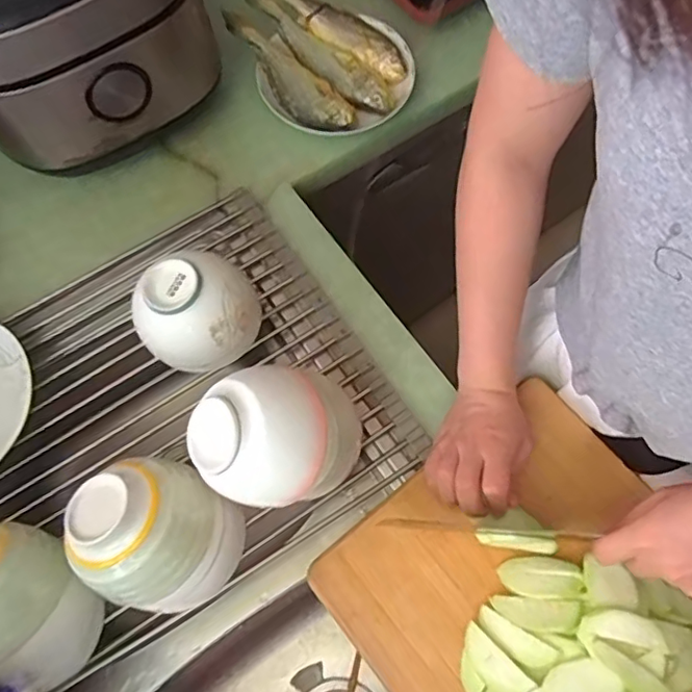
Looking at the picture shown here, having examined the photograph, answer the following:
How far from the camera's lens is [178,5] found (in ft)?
1.764

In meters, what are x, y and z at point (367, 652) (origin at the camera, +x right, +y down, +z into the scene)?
(0.018, 0.247, 0.473)

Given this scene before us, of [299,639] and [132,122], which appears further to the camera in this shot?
[299,639]

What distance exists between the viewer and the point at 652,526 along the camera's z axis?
38.2 centimetres

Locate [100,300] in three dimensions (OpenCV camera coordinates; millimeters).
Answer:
(-252, -47, 620)

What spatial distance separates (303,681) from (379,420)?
34.2cm

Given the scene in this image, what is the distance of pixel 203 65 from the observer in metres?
0.606

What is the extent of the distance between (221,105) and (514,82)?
16.72 inches

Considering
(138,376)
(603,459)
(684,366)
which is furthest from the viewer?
(138,376)

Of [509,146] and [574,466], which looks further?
[574,466]

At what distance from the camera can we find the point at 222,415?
0.440m

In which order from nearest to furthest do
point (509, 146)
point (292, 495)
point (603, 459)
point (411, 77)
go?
point (509, 146) → point (292, 495) → point (603, 459) → point (411, 77)

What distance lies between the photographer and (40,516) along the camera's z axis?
0.534 meters

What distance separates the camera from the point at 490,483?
44.5cm

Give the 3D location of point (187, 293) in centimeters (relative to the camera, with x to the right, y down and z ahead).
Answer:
(-13.6, -4.5, 51.8)

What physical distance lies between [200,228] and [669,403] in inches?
19.07

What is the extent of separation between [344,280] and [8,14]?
35.7 cm

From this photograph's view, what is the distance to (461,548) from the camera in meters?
0.494

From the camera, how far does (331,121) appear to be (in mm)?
634

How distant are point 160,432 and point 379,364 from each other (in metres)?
0.214

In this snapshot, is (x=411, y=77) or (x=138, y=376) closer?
(x=138, y=376)

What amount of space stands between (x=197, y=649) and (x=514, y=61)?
523mm

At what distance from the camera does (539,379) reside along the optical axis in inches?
21.46
